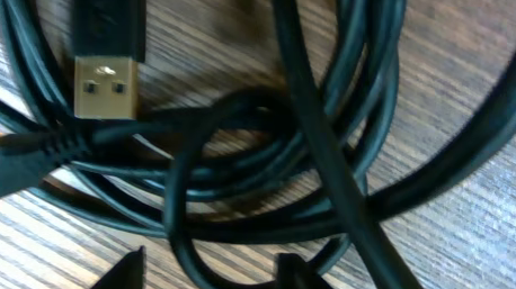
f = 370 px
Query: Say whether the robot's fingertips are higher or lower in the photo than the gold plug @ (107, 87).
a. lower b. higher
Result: a
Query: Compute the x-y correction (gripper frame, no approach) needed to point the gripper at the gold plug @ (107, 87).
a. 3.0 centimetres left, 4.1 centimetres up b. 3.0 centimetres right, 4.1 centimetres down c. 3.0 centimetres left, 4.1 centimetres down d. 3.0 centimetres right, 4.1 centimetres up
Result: a
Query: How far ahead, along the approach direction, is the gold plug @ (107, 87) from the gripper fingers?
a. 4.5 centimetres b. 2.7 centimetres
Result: b
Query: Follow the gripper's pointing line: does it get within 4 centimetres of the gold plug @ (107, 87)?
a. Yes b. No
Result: b
